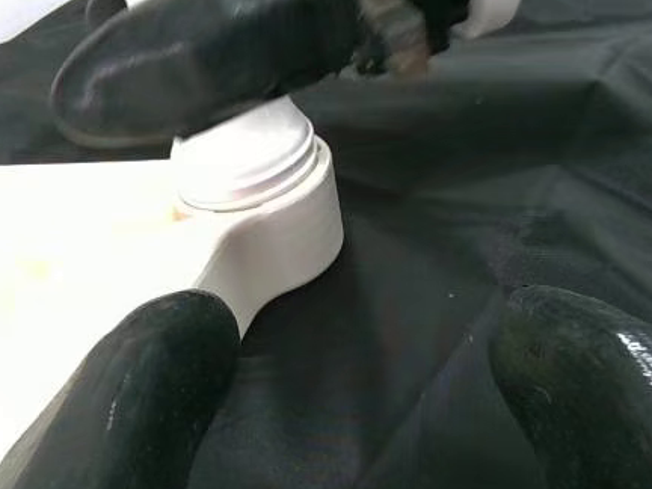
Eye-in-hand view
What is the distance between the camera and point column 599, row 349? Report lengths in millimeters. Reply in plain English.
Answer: Around 72 millimetres.
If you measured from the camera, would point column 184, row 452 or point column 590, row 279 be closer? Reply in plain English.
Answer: The closer one is point column 184, row 452.
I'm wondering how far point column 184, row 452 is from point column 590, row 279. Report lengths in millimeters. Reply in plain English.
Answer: About 161 millimetres apart.
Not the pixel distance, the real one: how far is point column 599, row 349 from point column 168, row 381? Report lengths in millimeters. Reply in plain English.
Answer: Best guess: 51 millimetres.
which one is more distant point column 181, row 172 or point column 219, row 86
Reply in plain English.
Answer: Point column 181, row 172 sits farther back.
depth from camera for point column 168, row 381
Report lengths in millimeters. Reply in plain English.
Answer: Close to 73 millimetres.
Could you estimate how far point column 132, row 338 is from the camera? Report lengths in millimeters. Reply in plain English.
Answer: Looks like 76 millimetres.
